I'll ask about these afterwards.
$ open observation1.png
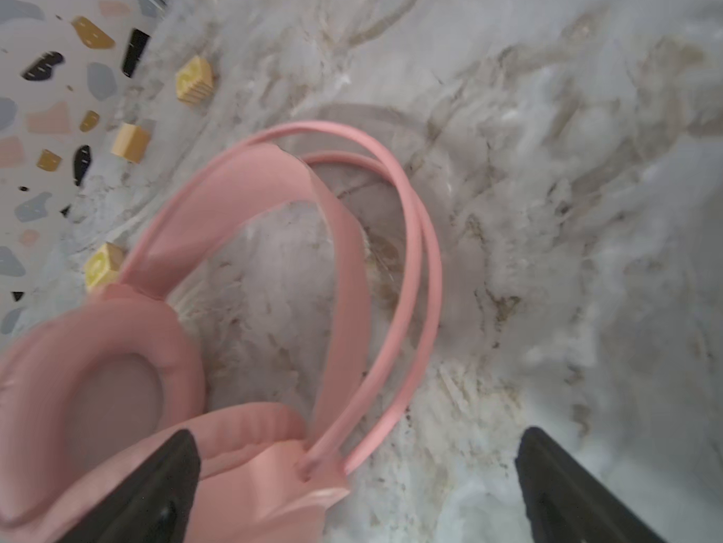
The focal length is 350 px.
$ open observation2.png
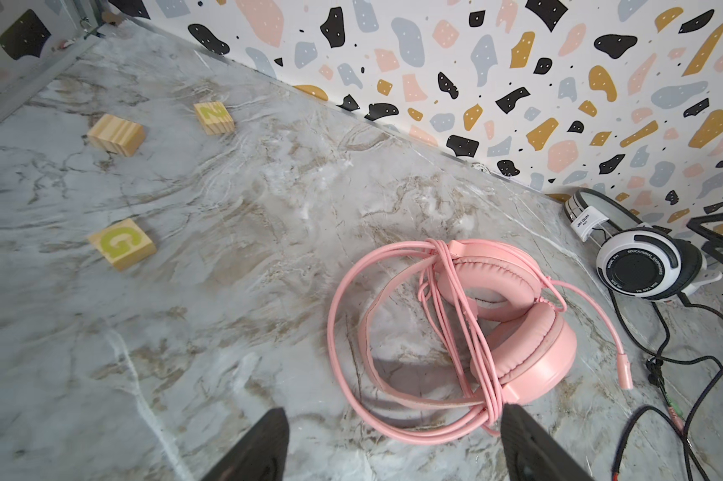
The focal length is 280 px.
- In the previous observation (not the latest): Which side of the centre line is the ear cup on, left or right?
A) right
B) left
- B
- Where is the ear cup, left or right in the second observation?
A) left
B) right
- B
